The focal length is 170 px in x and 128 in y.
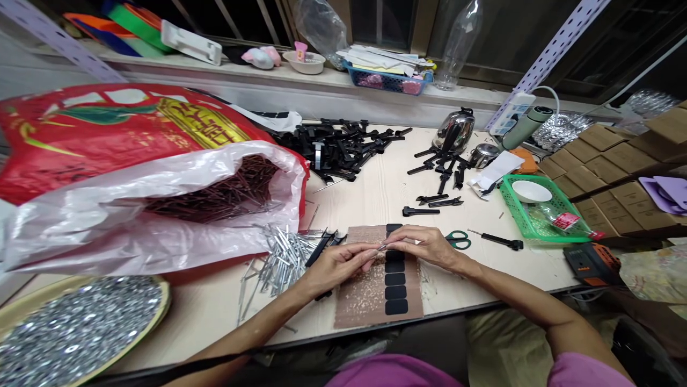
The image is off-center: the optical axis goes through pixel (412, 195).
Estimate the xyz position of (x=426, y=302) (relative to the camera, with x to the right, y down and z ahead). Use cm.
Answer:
(2.8, 27.6, 33.6)

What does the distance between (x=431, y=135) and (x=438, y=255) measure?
646mm

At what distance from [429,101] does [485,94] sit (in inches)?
9.45

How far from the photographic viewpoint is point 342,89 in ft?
1.938

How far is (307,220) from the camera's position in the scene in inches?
15.96

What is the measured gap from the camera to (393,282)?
33.3 centimetres

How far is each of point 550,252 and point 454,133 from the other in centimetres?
52.1

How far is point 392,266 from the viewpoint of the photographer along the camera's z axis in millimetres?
352

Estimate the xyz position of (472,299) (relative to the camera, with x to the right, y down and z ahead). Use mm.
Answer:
(123, 282, 353)

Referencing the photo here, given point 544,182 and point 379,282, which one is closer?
point 379,282

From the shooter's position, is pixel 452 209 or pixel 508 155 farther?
pixel 508 155

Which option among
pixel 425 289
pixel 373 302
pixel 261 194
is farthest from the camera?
pixel 261 194

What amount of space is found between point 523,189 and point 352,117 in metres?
0.708

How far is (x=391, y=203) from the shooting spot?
47.0cm

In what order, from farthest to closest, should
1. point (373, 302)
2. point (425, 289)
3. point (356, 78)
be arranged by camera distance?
1. point (356, 78)
2. point (425, 289)
3. point (373, 302)

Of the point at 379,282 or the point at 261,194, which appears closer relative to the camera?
the point at 379,282

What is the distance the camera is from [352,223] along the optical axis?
16.52 inches

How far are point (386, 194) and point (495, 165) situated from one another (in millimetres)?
390

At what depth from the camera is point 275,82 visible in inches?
21.35

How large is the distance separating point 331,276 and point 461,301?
274mm

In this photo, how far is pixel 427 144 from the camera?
68.2cm

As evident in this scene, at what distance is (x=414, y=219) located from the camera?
1.469ft

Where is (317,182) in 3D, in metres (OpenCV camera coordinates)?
(-0.263, -0.047, 0.479)
